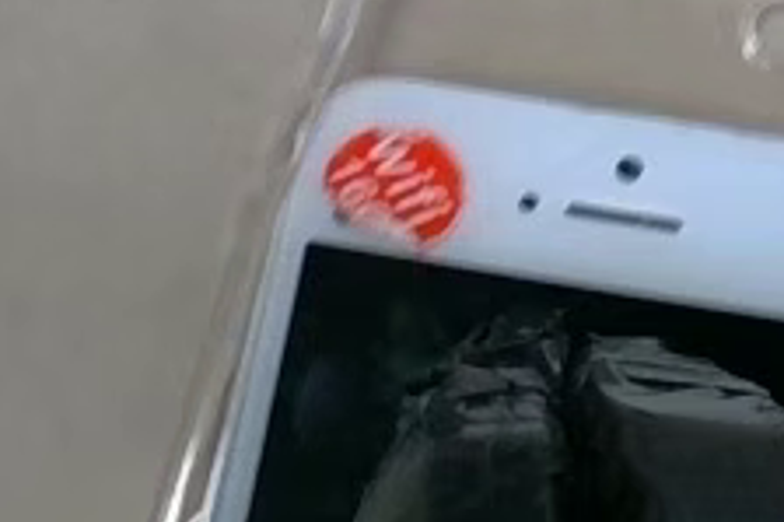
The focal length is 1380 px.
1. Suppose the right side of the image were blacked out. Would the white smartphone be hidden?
yes
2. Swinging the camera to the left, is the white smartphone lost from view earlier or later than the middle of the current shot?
earlier
